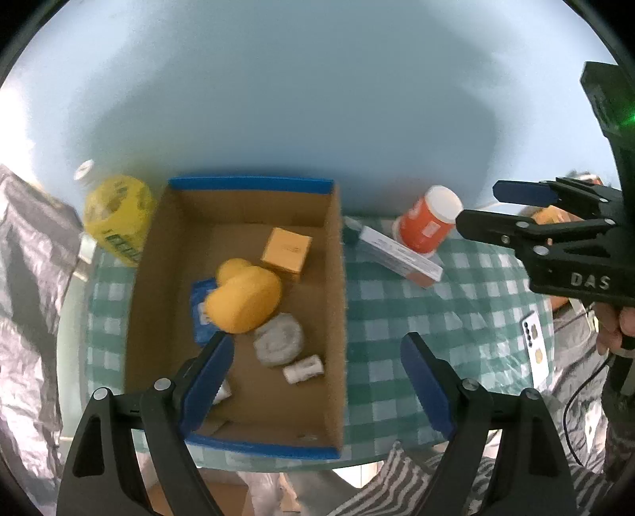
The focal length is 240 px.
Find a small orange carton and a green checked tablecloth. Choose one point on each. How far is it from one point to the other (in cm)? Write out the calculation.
Small orange carton: at (287, 250), depth ≈ 30.0 cm
Green checked tablecloth: at (468, 314), depth ≈ 34.7 cm
Difference in the image plane ≈ 31.2 cm
Depth difference = 34.7 − 30.0 = 4.7 cm
Straight-line distance = √(difference in the image plane² + depth difference²) = √(31.2² + 4.7²) = 31.6 cm
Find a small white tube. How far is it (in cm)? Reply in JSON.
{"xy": [304, 368], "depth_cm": 27.1}
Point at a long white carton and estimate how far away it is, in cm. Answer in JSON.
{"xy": [399, 254], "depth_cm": 32.5}
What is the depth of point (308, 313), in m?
0.318
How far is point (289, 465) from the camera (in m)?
0.242
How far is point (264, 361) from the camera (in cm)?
26.0
